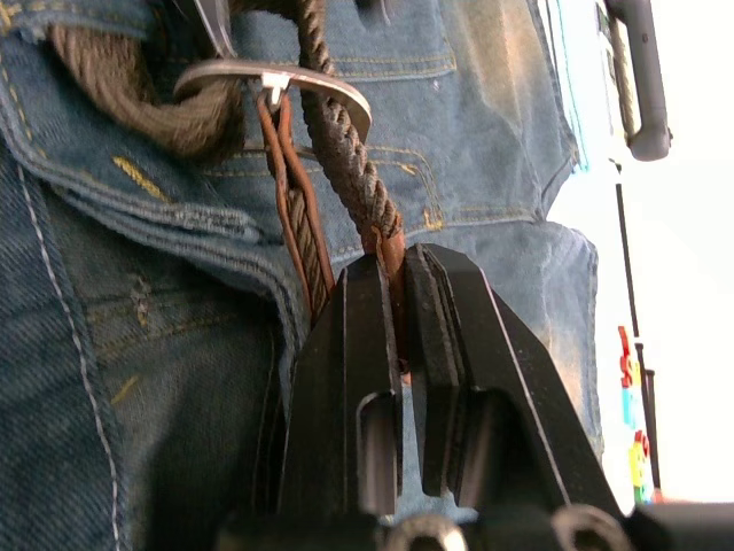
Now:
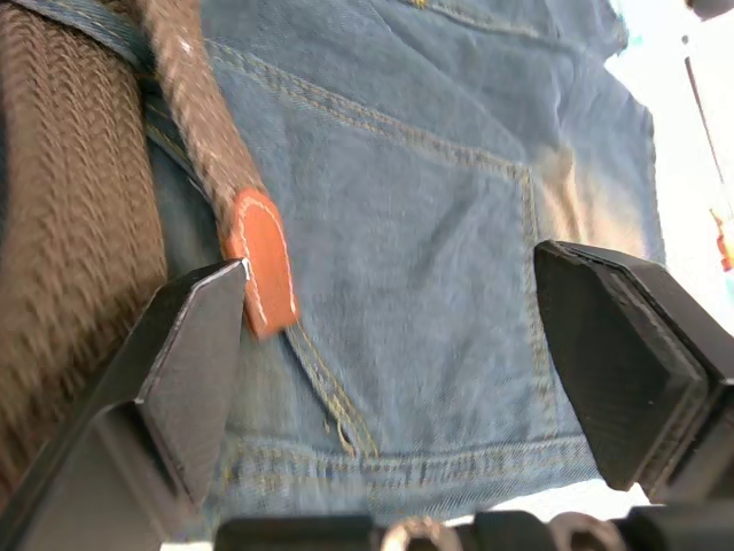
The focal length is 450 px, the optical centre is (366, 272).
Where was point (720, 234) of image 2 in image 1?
[625, 351]
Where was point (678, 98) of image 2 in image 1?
[607, 217]
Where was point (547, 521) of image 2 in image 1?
on the gripper
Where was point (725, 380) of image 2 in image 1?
on the gripper
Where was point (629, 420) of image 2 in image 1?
on the gripper
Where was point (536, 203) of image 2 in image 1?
hidden
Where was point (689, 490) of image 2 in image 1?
on the gripper
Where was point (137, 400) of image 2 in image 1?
on the gripper
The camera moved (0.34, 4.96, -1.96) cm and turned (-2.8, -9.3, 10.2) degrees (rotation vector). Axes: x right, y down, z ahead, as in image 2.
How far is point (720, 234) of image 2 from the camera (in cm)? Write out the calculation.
Same point in image 1: (625, 351)
Lens distortion: too large to triangulate
Estimated depth ≈ 50.5 cm
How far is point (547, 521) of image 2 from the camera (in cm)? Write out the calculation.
Same point in image 1: it moves with the camera, so can't triangulate
Estimated depth ≈ 5.8 cm
